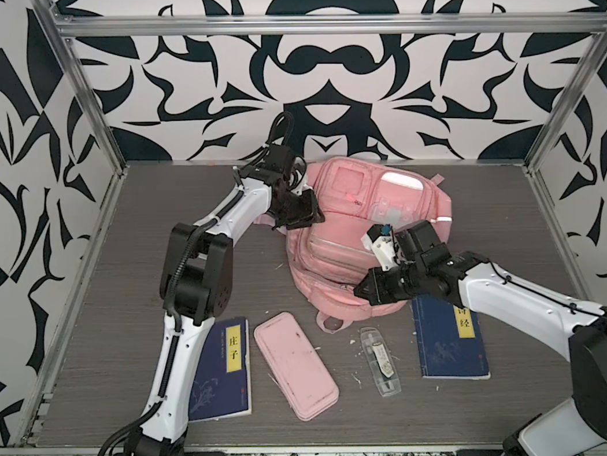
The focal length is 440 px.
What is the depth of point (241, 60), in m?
1.041
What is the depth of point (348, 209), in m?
1.080
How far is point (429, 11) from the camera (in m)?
0.953
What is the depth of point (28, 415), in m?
0.862
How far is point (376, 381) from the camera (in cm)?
85.4
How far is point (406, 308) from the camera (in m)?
0.961
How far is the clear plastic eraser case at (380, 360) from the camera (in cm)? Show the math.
Actual span ≈ 13.8 cm
Edges: (369, 326), (392, 395)
Span in the image = √((392 - 369)² + (395 - 326)²) = 73 px
Depth = focal length · actual span / span in the image = 440 · 13.8 / 73 = 83.2 cm
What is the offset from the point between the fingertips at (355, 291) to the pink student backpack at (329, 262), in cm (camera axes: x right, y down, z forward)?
-4.8, -4.6, 9.8
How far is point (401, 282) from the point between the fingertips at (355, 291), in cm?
14.1
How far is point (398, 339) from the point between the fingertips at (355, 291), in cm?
14.7
